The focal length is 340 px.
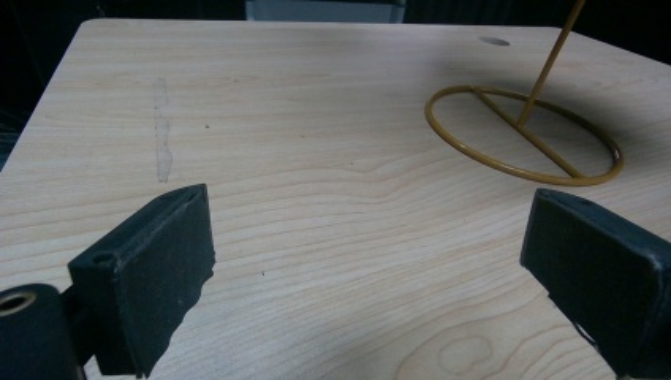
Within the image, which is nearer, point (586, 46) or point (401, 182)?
point (401, 182)

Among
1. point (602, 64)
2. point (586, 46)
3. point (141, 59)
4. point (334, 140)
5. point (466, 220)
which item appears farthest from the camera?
point (586, 46)

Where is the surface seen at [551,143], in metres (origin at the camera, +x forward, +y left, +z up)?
(0.291, -0.184, 0.040)

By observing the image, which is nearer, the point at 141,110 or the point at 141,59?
the point at 141,110

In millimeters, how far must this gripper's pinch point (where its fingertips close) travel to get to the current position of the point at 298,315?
56

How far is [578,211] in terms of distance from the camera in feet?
0.24

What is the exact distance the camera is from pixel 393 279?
6.27 inches

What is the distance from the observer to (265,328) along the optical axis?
13.3cm

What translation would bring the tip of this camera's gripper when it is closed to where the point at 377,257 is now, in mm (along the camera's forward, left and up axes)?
(55, -11, -25)

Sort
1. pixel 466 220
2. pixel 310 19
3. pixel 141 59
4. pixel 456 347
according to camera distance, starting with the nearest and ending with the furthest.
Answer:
pixel 456 347
pixel 466 220
pixel 141 59
pixel 310 19

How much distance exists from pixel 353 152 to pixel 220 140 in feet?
0.30

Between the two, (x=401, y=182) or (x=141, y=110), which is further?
(x=141, y=110)

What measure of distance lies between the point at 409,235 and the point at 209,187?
0.12 meters

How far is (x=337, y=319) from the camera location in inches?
5.51

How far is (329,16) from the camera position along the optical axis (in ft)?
5.66

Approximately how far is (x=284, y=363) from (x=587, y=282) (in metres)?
0.10

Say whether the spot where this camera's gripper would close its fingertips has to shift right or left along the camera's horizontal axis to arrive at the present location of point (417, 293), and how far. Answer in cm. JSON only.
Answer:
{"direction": "right", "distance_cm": 2.7}

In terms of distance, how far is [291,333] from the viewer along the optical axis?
0.436ft

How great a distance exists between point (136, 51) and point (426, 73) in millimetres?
312

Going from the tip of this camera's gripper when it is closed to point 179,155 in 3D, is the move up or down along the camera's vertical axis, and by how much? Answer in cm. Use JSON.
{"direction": "up", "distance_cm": 2.9}

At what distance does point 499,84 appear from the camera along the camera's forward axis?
0.39 meters

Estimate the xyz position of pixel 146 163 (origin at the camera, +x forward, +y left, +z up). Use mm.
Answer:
(207, 115, 16)

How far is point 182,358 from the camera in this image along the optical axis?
12.1cm

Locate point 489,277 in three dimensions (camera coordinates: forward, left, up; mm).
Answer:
(167, -75, -43)

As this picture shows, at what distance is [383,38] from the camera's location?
0.49 m

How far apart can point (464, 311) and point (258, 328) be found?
0.288 ft

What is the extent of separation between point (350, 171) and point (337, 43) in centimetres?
28.6
